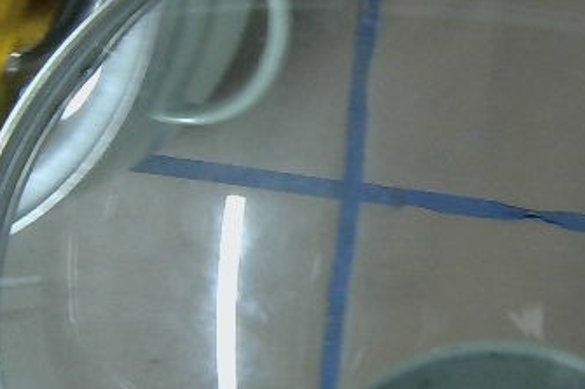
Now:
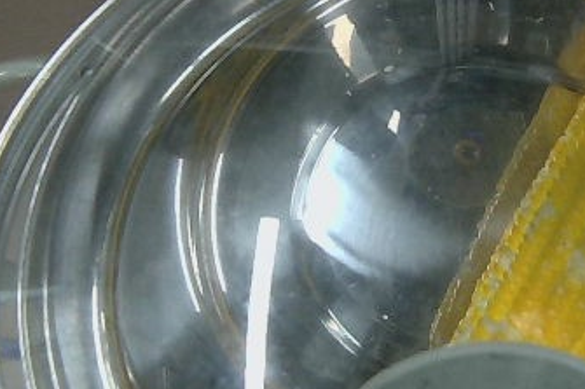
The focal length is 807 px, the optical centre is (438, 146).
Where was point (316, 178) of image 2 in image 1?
out of view
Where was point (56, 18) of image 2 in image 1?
out of view
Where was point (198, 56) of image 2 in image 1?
out of view
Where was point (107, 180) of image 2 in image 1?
out of view
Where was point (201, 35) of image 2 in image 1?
out of view
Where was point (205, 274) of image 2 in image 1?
out of view
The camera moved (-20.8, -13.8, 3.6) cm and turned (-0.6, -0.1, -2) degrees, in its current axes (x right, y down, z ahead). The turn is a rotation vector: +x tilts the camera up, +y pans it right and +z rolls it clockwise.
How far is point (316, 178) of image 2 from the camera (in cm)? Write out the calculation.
Same point in image 1: out of view, so can't triangulate
Estimated depth ~ 30.0 cm
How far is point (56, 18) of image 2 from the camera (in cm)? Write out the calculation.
Same point in image 1: out of view, so can't triangulate
Estimated depth ~ 32.0 cm
